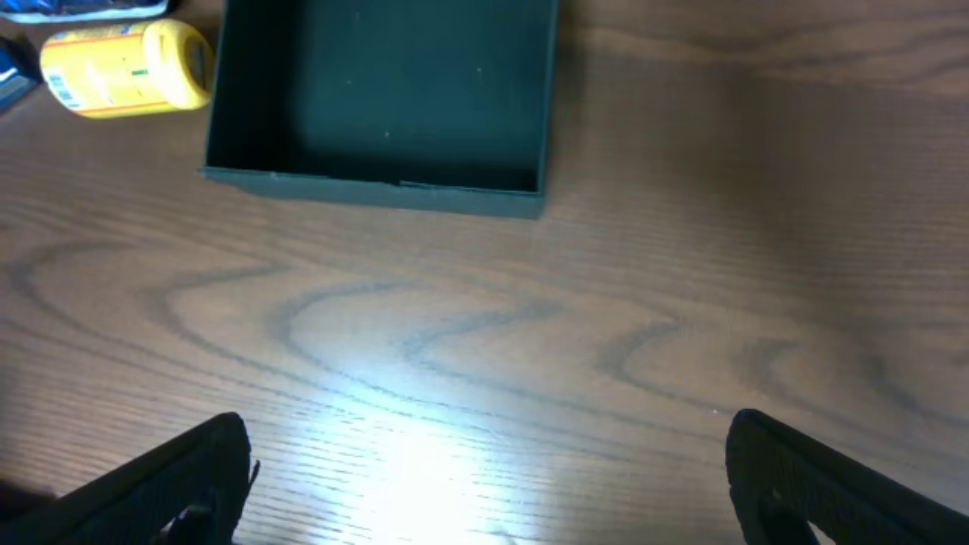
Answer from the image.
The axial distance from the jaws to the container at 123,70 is 26 cm.
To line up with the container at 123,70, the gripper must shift left.
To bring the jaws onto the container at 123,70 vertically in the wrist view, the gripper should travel 6 cm up.
